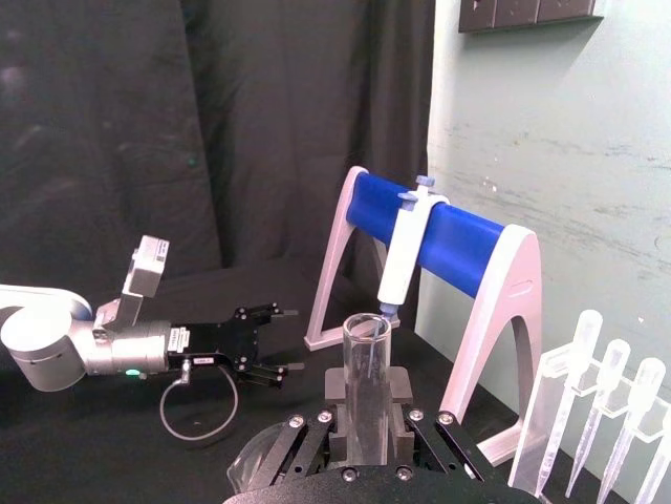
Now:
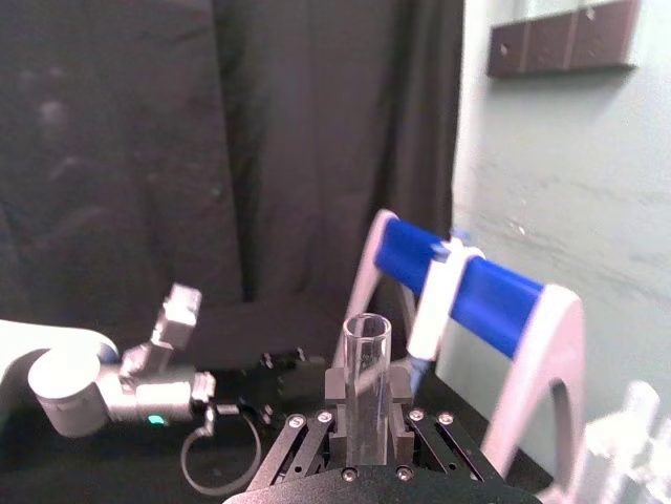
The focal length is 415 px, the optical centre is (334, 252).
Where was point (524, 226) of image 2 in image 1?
[497, 184]
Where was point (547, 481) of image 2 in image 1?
[514, 420]
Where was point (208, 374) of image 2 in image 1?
[183, 329]
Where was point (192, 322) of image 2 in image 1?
[160, 270]
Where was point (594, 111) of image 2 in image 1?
[563, 65]
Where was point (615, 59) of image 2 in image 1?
[583, 9]
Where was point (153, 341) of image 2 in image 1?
[124, 292]
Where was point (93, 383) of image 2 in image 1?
[66, 337]
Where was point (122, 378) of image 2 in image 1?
[95, 332]
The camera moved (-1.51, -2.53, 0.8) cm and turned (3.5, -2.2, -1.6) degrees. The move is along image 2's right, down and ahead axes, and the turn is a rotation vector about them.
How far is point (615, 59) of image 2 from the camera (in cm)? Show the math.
Same point in image 1: (583, 9)
Lens distortion: small
Corrected for the turn = (583, 9) rotated by (-3.5, 2.2, 1.6) degrees = (603, 44)
Disparity in y = 44 - 59 = -15 px
Pixels from centre = 44 - 252 = -208 px
Depth = (focal length * move down - pixels from centre * move ahead) / disparity = (415 * (-2.53) - (-208) * 0.8) / (-15) = (-1049.95 - (-166.4)) / (-15) = -883.55 / (-15) = 58.9 cm
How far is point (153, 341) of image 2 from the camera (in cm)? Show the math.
Same point in image 1: (124, 292)
Lens distortion: small
Corrected for the turn = (124, 292) rotated by (-3.5, 2.2, 1.6) degrees = (141, 311)
Disparity in y = 311 - 341 = -30 px
Pixels from centre = 311 - 252 = 59 px
Depth = (focal length * move down - pixels from centre * move ahead) / disparity = (415 * (-2.53) - 59 * 0.8) / (-30) = (-1049.95 - 47.2) / (-30) = -1097.15 / (-30) = 36.6 cm
